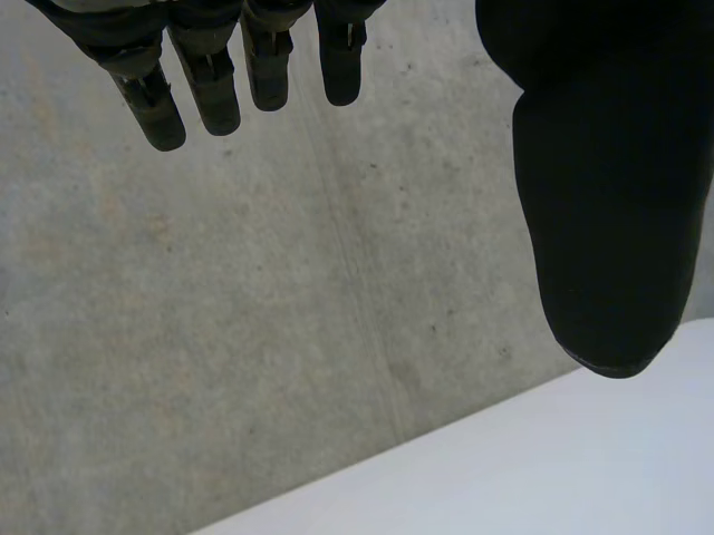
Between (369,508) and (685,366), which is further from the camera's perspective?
(685,366)

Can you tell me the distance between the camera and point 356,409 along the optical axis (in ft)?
2.150

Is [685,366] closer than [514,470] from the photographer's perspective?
No

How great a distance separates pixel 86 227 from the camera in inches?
22.49

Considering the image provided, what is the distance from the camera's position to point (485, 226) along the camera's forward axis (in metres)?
0.736

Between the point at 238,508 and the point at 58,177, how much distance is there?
505 mm

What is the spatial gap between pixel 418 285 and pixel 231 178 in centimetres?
32.6

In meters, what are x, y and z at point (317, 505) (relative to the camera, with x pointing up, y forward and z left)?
(-0.301, 0.559, 0.052)

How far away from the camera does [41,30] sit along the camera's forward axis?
0.570 metres

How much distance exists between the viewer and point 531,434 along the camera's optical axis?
58.3cm

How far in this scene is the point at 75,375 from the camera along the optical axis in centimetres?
55.8

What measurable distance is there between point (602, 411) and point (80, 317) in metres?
0.702

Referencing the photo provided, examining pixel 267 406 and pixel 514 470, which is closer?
pixel 514 470

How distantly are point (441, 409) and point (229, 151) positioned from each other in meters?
0.509

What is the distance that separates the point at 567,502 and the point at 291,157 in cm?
54.9

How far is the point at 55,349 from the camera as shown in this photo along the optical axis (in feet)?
1.815

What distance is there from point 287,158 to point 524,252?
16.88 inches

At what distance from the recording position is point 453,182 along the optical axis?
2.379 ft

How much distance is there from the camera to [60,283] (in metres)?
0.560

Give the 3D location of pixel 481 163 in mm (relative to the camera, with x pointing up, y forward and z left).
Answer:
(183, 741, -209)

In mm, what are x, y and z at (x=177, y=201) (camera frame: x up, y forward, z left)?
(97, 604, 249)
